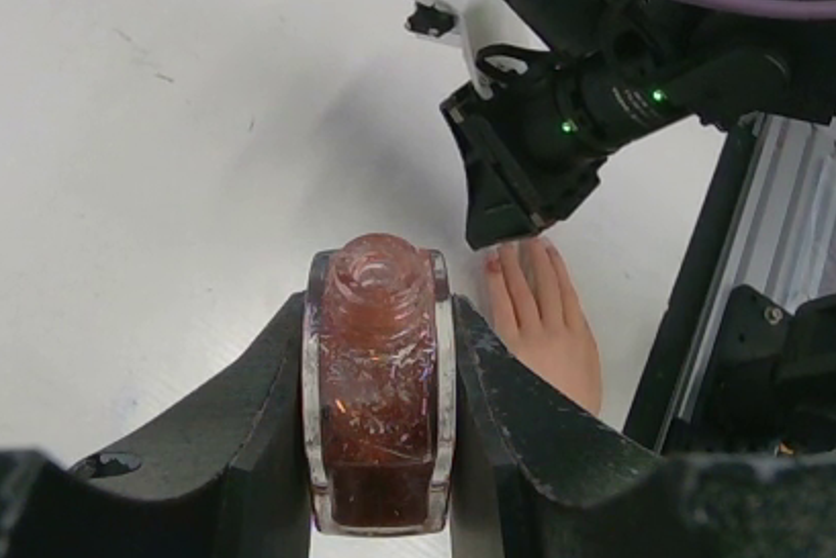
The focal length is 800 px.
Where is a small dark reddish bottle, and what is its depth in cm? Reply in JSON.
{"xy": [377, 389], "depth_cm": 11.0}
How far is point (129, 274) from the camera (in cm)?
50.4
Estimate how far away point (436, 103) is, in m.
0.629
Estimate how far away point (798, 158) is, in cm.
74.3
